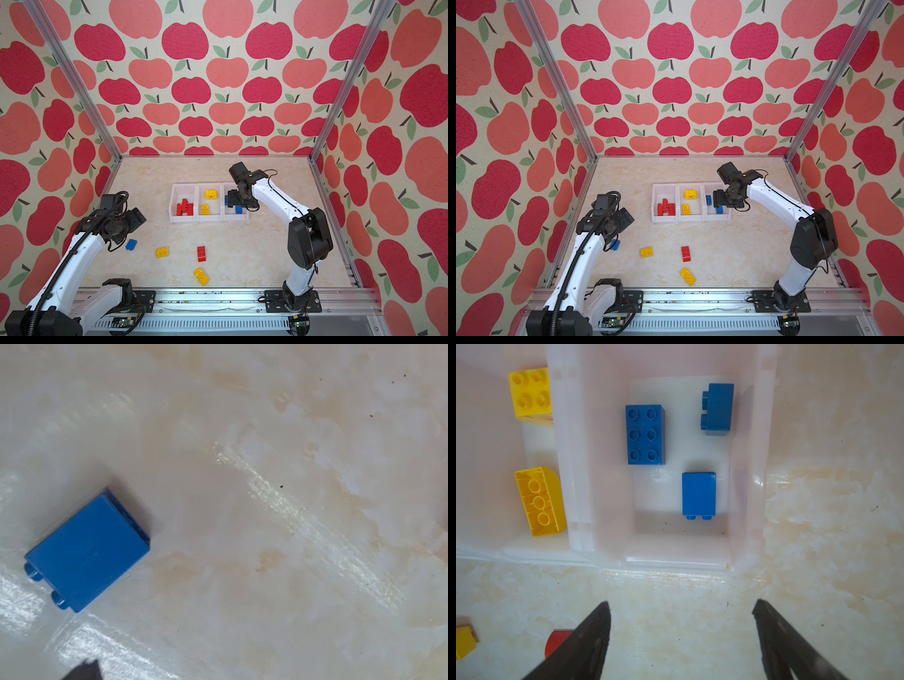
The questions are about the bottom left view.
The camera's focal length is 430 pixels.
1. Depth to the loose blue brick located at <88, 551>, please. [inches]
~7.7 inches
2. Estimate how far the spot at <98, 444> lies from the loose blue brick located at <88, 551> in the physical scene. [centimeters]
~4.4 centimeters
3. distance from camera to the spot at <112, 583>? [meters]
~0.200 meters
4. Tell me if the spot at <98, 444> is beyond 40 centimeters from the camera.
No
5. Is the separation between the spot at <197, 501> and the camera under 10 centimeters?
No
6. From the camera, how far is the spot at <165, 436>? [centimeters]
~20.5 centimeters
